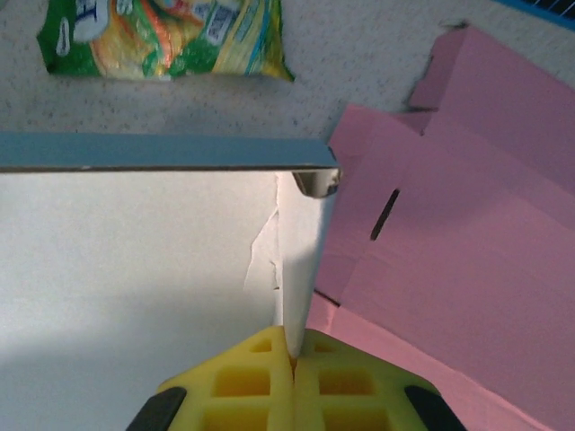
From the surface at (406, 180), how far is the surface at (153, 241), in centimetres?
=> 16.8 cm
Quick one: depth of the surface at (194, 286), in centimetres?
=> 12.8 cm
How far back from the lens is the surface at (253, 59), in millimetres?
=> 225 mm
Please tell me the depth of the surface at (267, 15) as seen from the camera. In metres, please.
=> 0.239 m
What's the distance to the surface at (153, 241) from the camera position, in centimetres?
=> 12.1 cm
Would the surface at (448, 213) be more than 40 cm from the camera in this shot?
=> no
